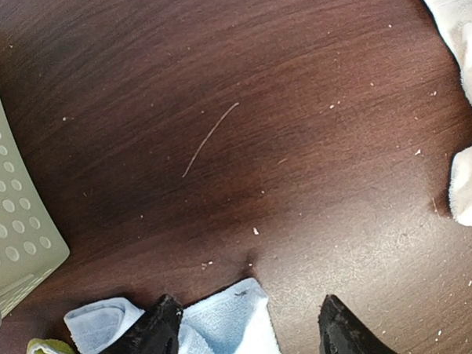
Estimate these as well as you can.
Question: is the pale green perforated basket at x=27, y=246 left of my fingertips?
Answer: yes

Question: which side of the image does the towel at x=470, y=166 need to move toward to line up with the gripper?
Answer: left

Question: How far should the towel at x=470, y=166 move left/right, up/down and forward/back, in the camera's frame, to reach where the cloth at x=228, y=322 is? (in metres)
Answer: left: 0.18 / down: 0.10 / back: 0.00

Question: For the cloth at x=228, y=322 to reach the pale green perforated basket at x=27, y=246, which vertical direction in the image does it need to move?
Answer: up

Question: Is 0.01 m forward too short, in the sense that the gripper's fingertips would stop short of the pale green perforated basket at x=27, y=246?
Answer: yes

